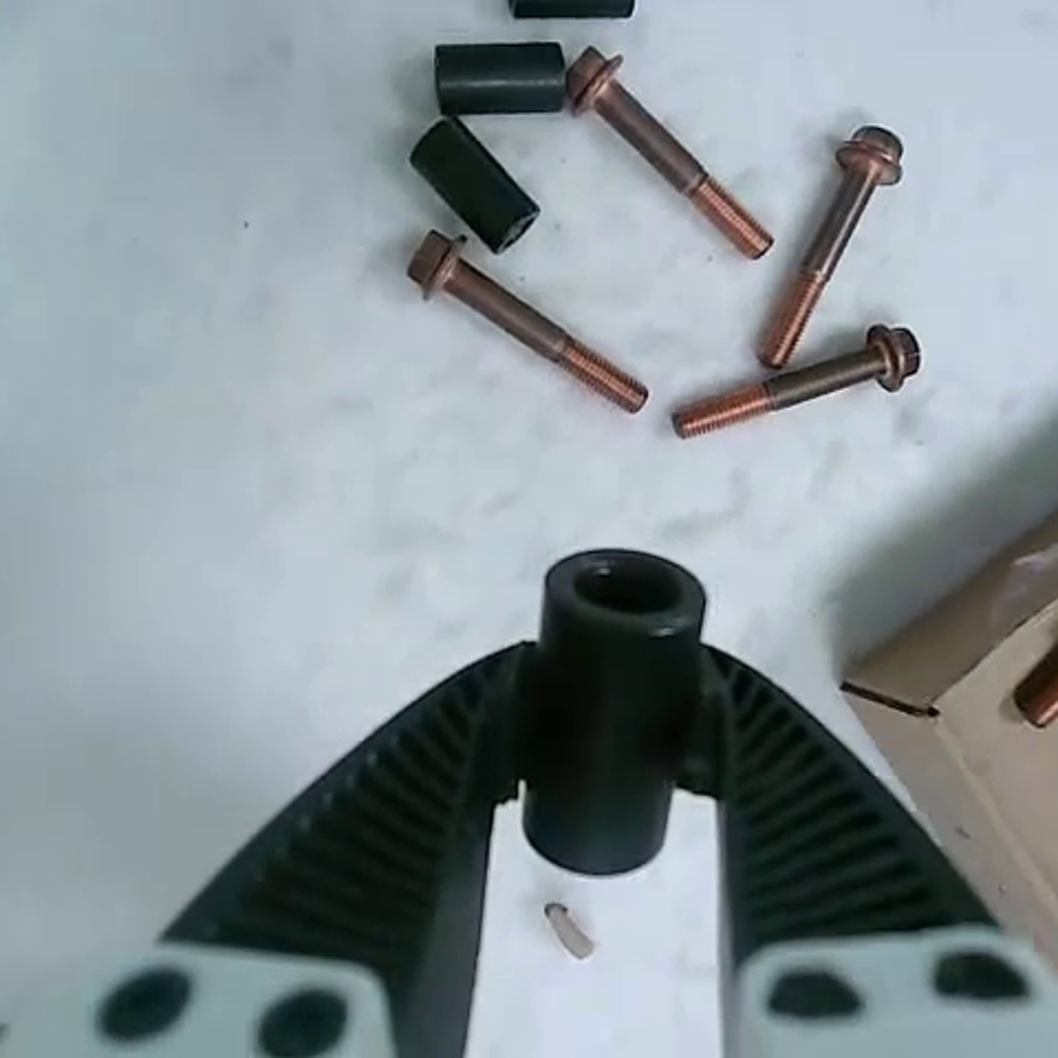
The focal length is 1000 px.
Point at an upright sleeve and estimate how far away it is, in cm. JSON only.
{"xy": [613, 739], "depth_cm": 11.8}
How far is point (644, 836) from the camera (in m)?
0.13
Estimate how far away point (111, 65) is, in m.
0.26
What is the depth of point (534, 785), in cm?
12.6
